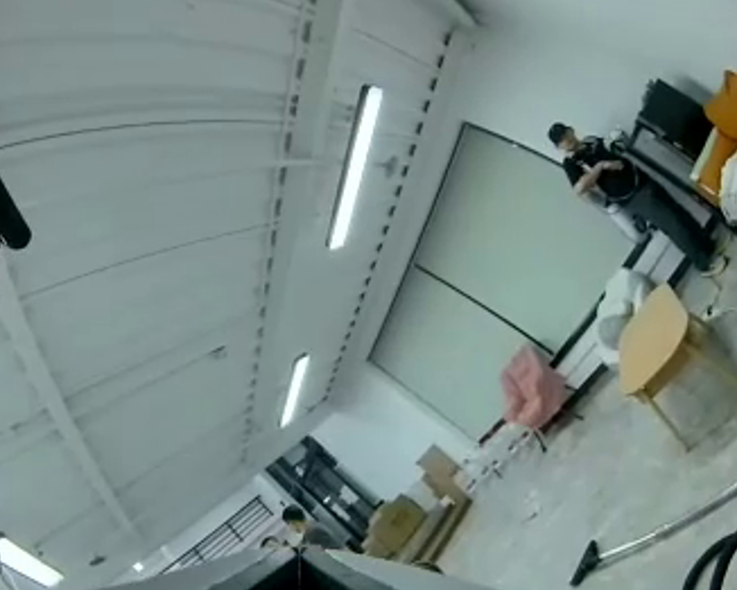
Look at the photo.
is the point at x=170, y=306 further away than 1.5 m from cam
Return JSON. Answer: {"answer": true}
what depth is the point at x=487, y=374 at
In metres, please. Return JSON. Answer: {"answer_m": 4.35}
How far away from the viewer does the point at x=545, y=306 sit, in metres? Return JSON. Answer: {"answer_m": 3.80}
Tell me the distance from the camera to the point at x=125, y=125. In metres, please. Return JSON. Answer: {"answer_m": 1.37}
If you measured from the camera, how much farther would the point at x=430, y=206 be than the point at x=557, y=550, in metres? Return JSON. Answer: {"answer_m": 2.46}
The point at x=403, y=220: less than 3 m from camera? Return JSON. Answer: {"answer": false}
